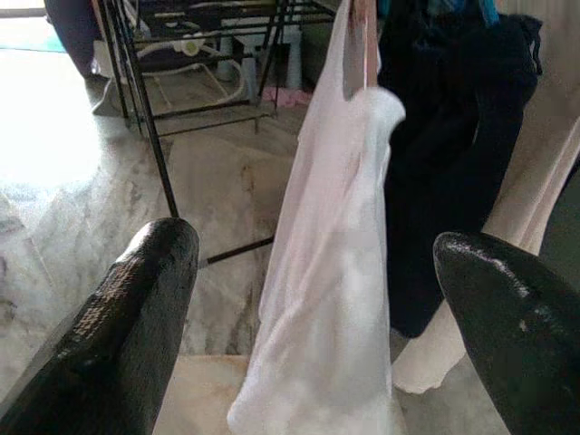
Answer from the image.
**Question:** Is the gap between the camera and the spot at column 460, row 416 smaller than 2000 millimeters?
**Answer:** yes

**Question:** depth check: the spot at column 459, row 321 vs the spot at column 254, row 265, which is farther
**Answer:** spot at column 254, row 265

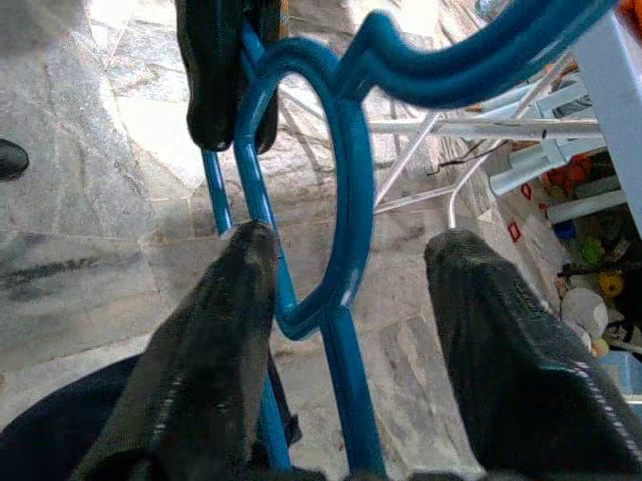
**Question:** Is the gap between the camera and the spot at column 268, row 232 smaller than 130 millimeters?
**Answer:** yes

**Question:** depth check: the spot at column 135, row 377 vs the spot at column 27, row 150, which is farther
**Answer:** spot at column 27, row 150

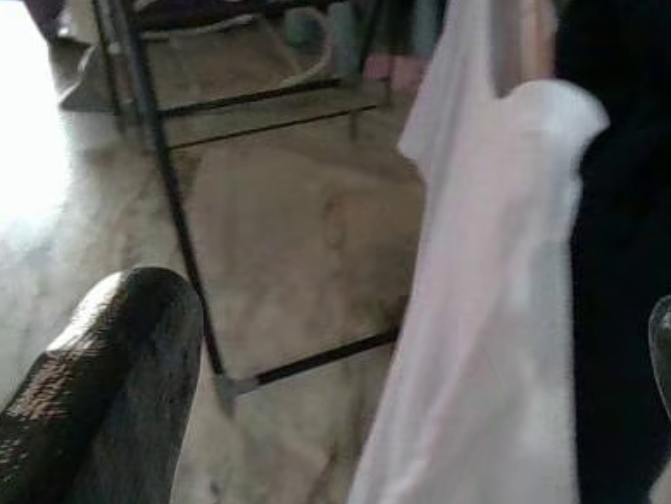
**Question:** Is the gap between the camera and the spot at column 118, row 233 smaller than 2200 millimeters?
**Answer:** yes

**Question:** depth check: the spot at column 282, row 325 vs the spot at column 112, row 403, which is farther
**Answer:** spot at column 282, row 325

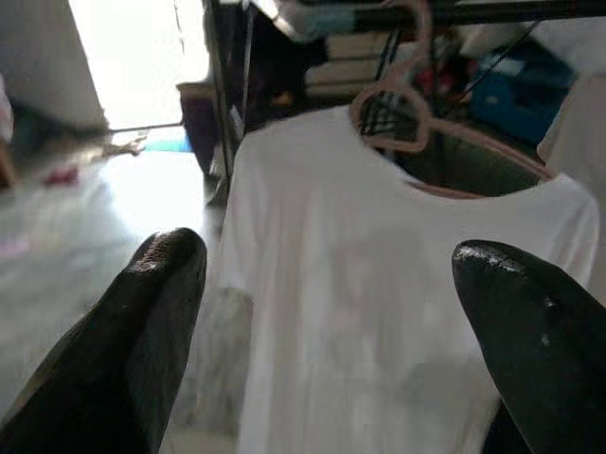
**Question:** Is the gap between the camera and the spot at column 473, row 296 smaller than 60 millimeters?
**Answer:** no

**Question:** depth check: the spot at column 311, row 244 vs the spot at column 480, row 263, which is farther
**Answer:** spot at column 311, row 244

